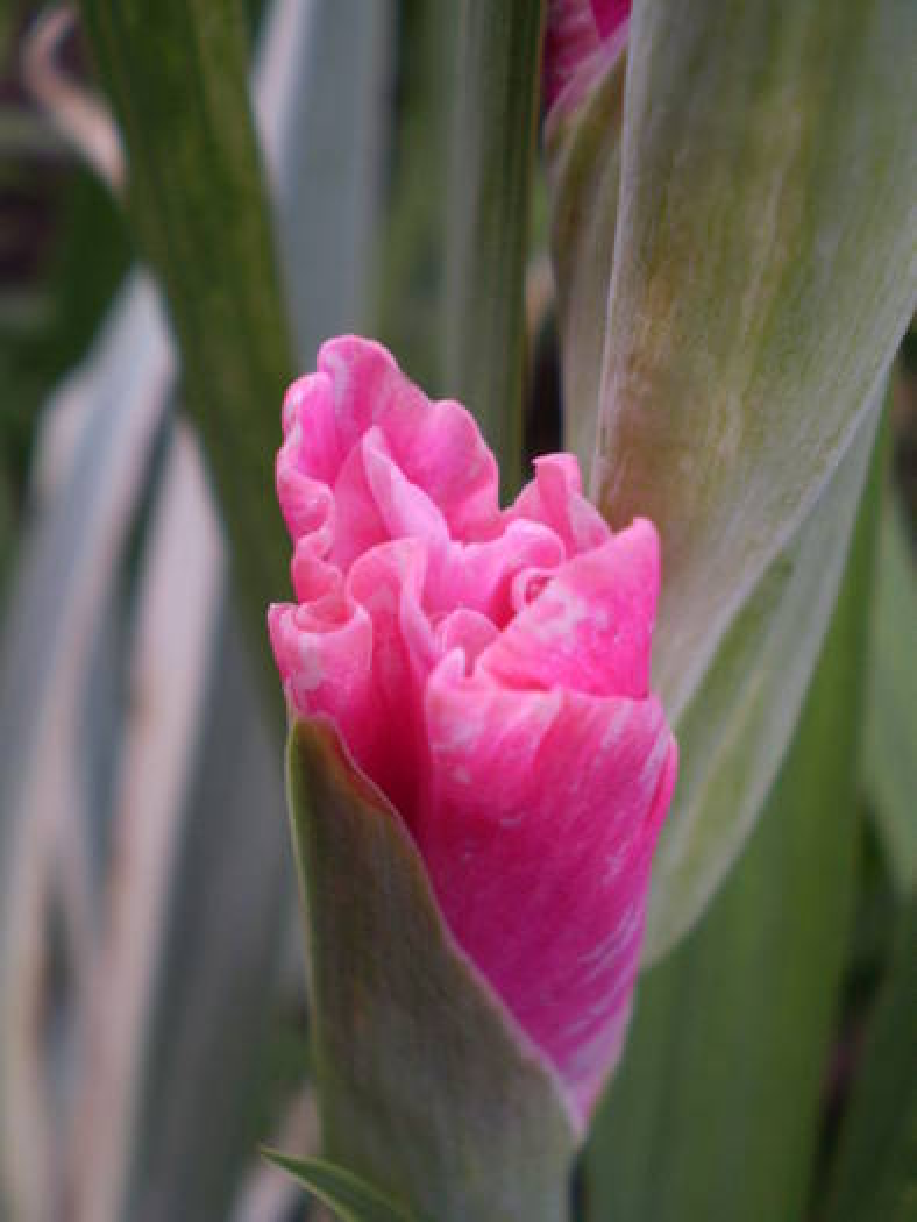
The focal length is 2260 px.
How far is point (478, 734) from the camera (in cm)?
14.2
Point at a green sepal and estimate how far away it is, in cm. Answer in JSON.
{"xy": [413, 1020], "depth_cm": 16.6}
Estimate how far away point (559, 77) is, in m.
0.172
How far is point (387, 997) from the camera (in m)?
0.165
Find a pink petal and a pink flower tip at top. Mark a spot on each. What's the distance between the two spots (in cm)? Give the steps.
Pink petal: at (545, 850), depth ≈ 15.1 cm
Pink flower tip at top: at (485, 687), depth ≈ 14.1 cm
Gap across the image ≈ 1.2 cm
Depth gap = 15.1 − 14.1 = 1.0 cm
Straight-line distance = √(gap across the image² + depth gap²) = √(1.2² + 1.0²) = 1.6 cm
